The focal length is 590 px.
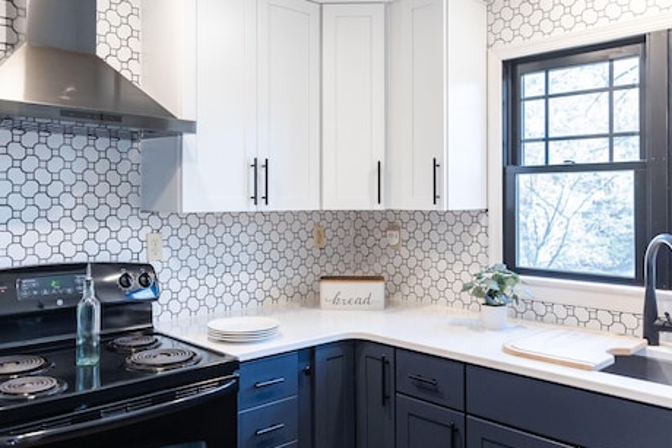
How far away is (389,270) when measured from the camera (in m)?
3.23

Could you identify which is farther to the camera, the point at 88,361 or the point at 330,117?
the point at 330,117

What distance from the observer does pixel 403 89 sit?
8.96 ft

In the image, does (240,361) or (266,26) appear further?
(266,26)

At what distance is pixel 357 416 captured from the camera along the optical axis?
247 centimetres

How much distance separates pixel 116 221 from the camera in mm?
2411

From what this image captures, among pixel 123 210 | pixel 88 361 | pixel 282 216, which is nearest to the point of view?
pixel 88 361

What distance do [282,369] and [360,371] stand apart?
37 cm

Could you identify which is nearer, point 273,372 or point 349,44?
point 273,372

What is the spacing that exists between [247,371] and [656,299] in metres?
1.54

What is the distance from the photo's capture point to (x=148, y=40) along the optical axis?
8.00 ft

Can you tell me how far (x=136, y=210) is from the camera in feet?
8.10

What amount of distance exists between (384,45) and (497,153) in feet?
2.41

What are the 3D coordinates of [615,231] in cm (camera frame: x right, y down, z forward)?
(115, 3, 248)

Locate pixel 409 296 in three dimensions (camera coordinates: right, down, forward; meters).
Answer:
(0.38, 0.38, 3.13)

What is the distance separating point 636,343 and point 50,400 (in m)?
1.96

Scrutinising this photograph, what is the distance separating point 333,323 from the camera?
8.55 feet

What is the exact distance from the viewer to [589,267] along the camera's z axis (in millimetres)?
2558

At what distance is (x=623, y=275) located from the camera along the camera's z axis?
2447 millimetres

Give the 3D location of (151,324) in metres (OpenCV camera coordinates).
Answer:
(-0.75, 0.41, 2.41)

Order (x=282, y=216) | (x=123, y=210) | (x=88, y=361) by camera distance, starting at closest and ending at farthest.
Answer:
(x=88, y=361) → (x=123, y=210) → (x=282, y=216)

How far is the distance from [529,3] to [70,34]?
1.92m

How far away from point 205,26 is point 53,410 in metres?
1.51
